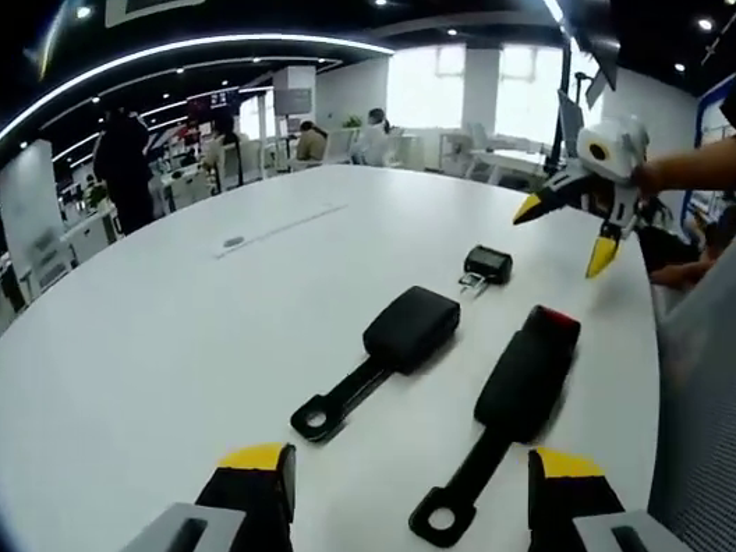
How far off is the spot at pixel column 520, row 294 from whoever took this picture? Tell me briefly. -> Looks like 28.4 centimetres.
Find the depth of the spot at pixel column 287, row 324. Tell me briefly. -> Roughly 26.6 centimetres from the viewpoint.
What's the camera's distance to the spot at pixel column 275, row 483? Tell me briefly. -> 7.3 centimetres.
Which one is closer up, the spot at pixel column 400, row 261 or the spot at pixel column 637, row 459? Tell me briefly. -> The spot at pixel column 637, row 459 is closest.
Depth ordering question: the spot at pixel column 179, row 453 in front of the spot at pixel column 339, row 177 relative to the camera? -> yes
